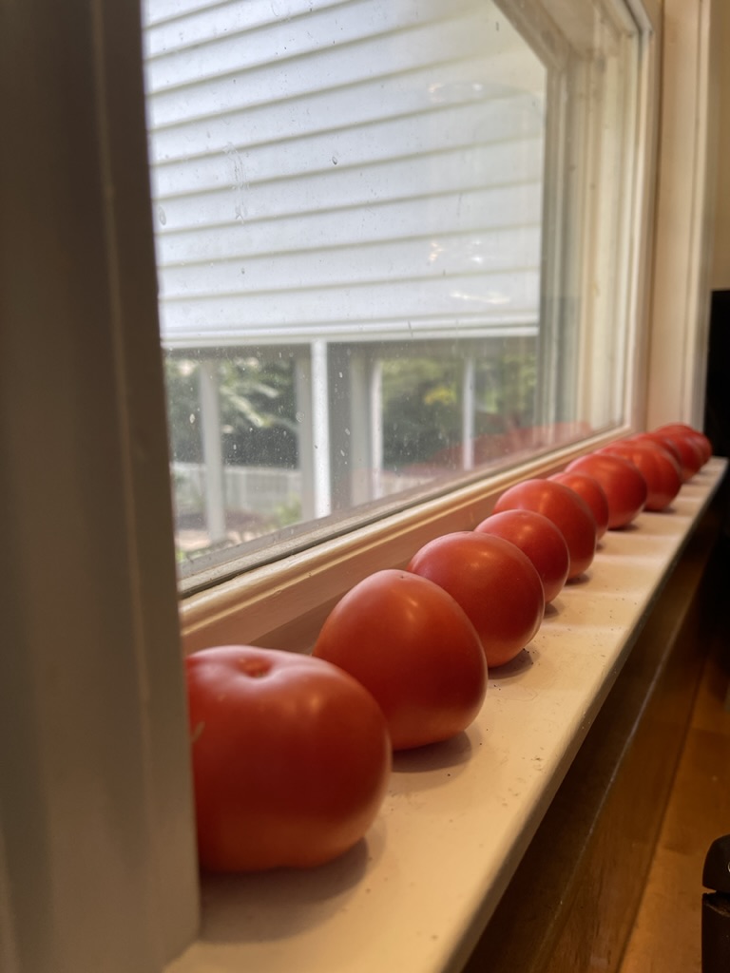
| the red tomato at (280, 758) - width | 68 mm |
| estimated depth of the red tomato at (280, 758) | 320 mm |
